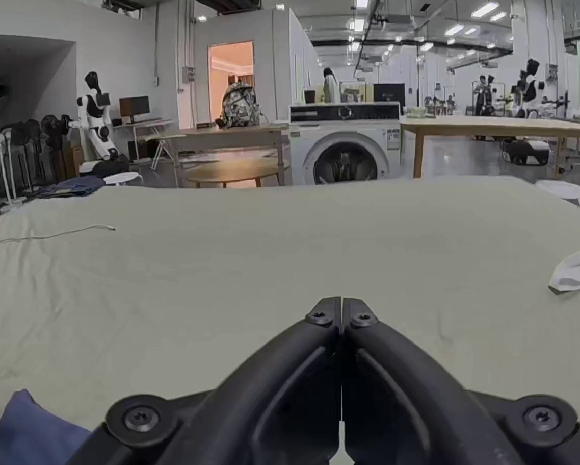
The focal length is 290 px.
**What's the camera's distance to point 577,183? Tell me briefly.**
About 7.4 feet.

**which one is more distant point 352,70 or point 170,239
Tell me briefly.**
The farther one is point 352,70.

**Of point 300,105 and point 162,198, which one is farther from the camera? Tell me briefly.**
point 300,105

